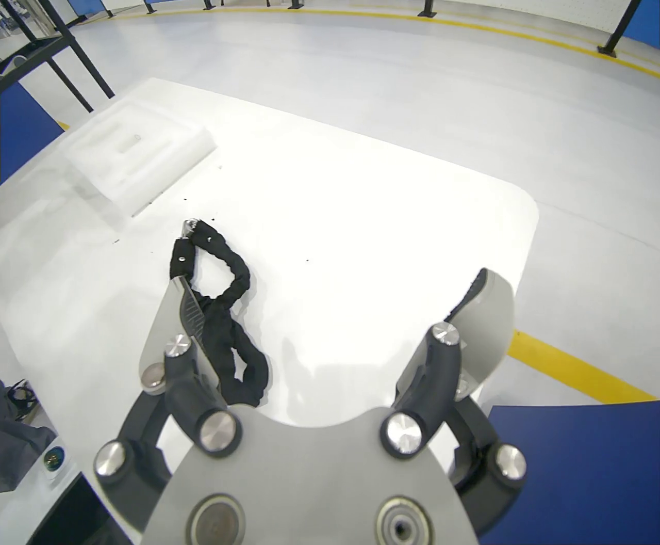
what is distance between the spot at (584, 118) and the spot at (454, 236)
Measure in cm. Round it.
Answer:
160 centimetres
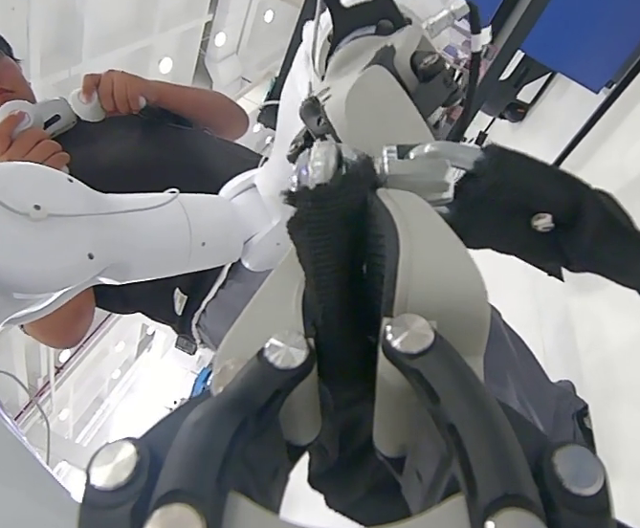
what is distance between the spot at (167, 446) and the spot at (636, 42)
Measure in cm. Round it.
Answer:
213 centimetres
